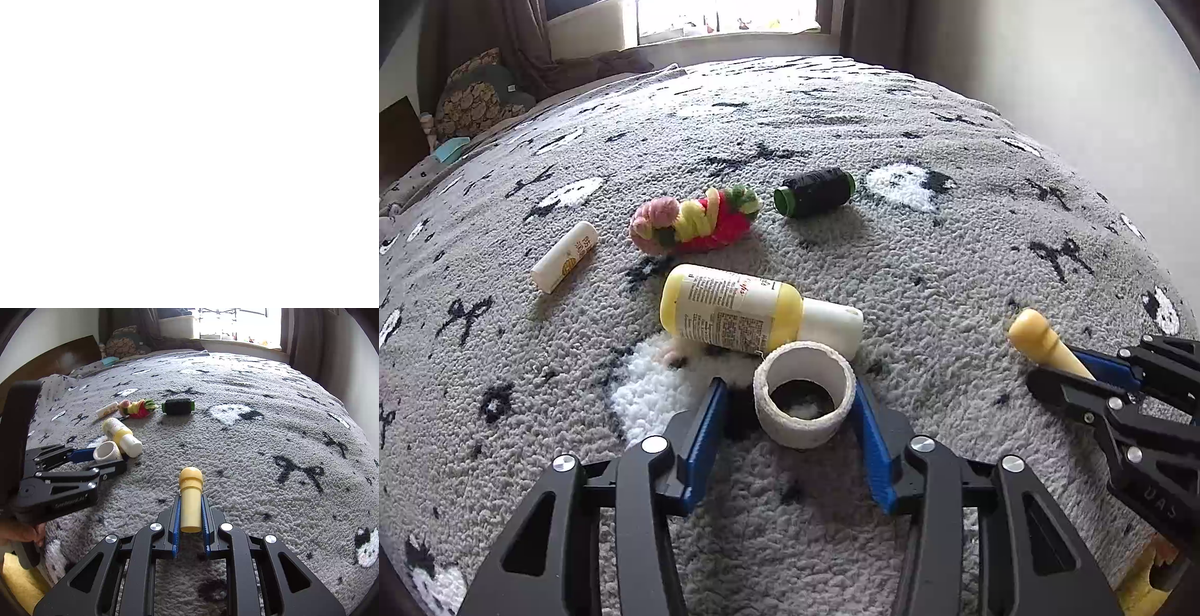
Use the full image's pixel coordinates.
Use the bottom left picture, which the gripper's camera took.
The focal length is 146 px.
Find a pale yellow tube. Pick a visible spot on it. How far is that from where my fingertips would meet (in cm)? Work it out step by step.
Where the fingertips would meet: at (190, 504), depth ~ 12.9 cm
Pale yellow tube: at (190, 497), depth ~ 10.7 cm
Ahead = object depth - fingertip depth = 10.7 - 12.9 = -2.2 cm
Right of the fingertips ~ 0.0 cm
Down from the fingertips ~ -1.1 cm
Distance = sqrt(ahead**2 + right**2 + down**2) = sqrt((-2.2)**2 + 0.0**2 + (-1.1)**2) = 2.5 cm
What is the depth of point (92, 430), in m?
0.236
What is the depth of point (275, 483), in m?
0.133
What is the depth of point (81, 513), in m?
0.123
